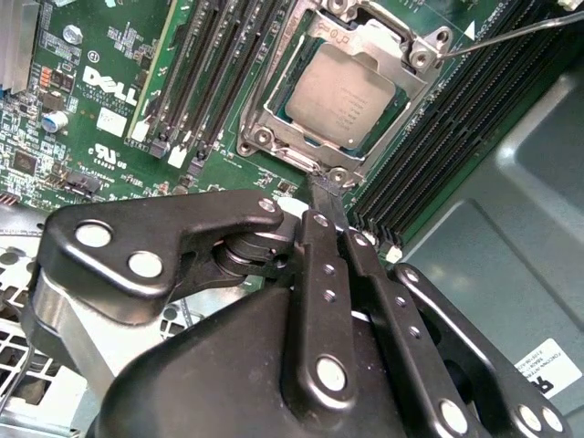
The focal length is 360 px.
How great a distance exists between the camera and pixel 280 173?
8.05 inches

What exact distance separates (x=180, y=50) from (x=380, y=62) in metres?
0.091

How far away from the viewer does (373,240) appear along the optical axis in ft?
0.689

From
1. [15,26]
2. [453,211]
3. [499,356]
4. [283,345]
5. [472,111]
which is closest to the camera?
[283,345]

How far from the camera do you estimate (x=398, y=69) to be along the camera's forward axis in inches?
6.26

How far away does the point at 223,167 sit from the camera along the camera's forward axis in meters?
0.201

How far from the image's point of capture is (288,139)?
186 mm

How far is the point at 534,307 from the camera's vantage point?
14.4 centimetres

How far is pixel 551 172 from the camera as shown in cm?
16.7

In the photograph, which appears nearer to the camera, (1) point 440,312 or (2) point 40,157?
(1) point 440,312

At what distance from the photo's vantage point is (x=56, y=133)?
7.41 inches

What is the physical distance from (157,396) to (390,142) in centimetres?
17.4

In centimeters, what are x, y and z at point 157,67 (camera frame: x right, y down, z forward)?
(-5.5, -6.1, 14.6)

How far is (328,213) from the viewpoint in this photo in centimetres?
13.3

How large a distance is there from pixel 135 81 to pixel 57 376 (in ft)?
0.570

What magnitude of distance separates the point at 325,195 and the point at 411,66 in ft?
0.262

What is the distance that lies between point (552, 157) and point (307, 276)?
153mm

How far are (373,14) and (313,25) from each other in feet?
0.102

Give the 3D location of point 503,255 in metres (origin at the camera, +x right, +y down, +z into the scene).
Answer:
(0.099, 0.018, 0.167)

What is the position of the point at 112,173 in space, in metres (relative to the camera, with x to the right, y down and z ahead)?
(-0.100, -0.024, 0.202)

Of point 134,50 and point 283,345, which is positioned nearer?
point 283,345

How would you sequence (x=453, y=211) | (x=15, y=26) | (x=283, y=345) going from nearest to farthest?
(x=283, y=345), (x=15, y=26), (x=453, y=211)

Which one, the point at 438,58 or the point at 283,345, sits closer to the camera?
the point at 283,345
